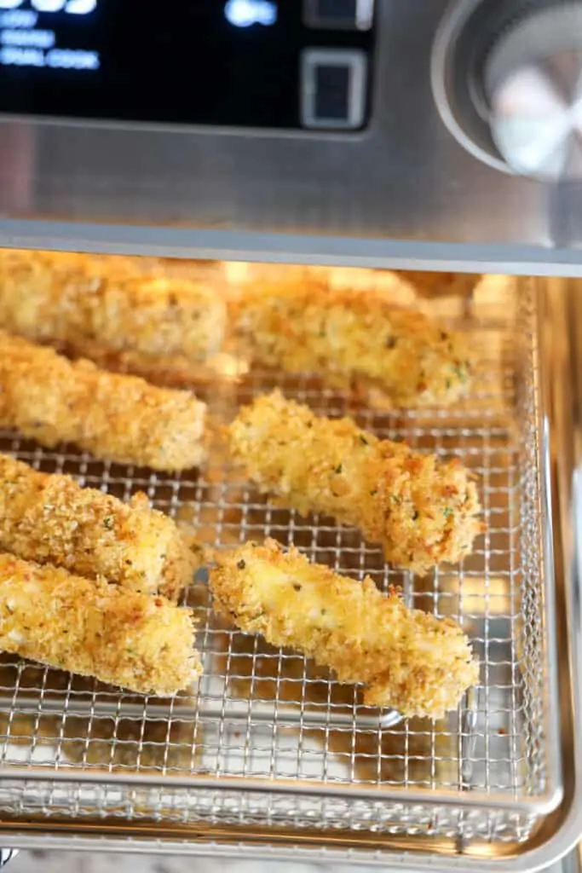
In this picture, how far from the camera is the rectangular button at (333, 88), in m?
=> approximately 0.421m
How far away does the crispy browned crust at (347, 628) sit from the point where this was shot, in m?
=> approximately 0.532m
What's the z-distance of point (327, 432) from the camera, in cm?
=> approximately 58.6cm
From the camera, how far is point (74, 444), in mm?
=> approximately 610mm
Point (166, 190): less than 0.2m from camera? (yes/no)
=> no
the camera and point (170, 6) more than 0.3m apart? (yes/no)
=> yes
